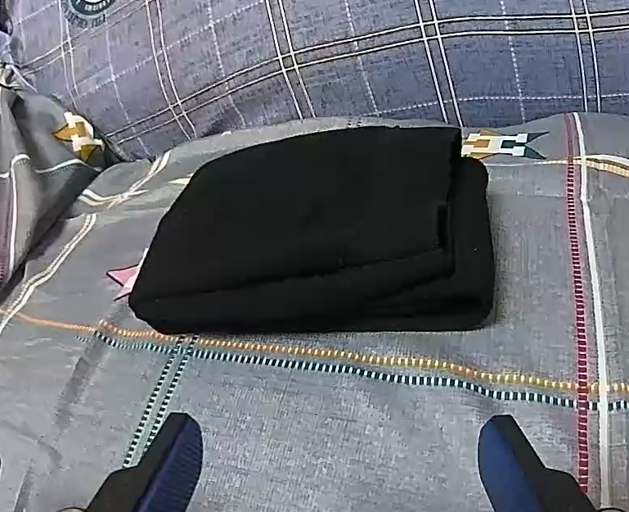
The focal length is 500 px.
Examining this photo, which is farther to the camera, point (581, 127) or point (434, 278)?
point (581, 127)

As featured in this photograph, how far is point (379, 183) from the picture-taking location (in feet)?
0.959

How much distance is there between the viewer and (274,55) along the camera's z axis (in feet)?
1.753

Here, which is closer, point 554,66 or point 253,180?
point 253,180

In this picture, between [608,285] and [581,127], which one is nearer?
[608,285]

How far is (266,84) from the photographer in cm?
55.2

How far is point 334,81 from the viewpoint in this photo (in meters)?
0.531

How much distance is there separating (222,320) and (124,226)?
0.244m

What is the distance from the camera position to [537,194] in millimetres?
340

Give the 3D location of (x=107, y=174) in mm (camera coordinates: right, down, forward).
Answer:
(-275, -109, 624)

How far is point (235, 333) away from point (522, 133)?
1.075 ft

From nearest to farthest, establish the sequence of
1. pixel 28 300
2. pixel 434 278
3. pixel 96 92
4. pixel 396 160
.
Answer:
1. pixel 434 278
2. pixel 396 160
3. pixel 28 300
4. pixel 96 92

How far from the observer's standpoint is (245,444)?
0.250 m

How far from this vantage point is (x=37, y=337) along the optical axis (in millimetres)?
373

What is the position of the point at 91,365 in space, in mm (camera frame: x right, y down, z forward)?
(-157, 75, 323)

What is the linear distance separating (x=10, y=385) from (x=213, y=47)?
0.425 meters

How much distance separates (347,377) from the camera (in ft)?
0.865

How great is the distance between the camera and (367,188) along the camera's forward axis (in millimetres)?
293

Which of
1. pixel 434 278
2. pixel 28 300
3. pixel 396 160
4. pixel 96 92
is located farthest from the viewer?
pixel 96 92

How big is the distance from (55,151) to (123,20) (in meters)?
0.192

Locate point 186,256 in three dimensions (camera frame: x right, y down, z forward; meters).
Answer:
(-0.079, 0.000, 0.307)

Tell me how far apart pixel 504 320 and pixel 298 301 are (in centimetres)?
11.4

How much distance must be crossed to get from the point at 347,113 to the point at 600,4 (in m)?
0.305
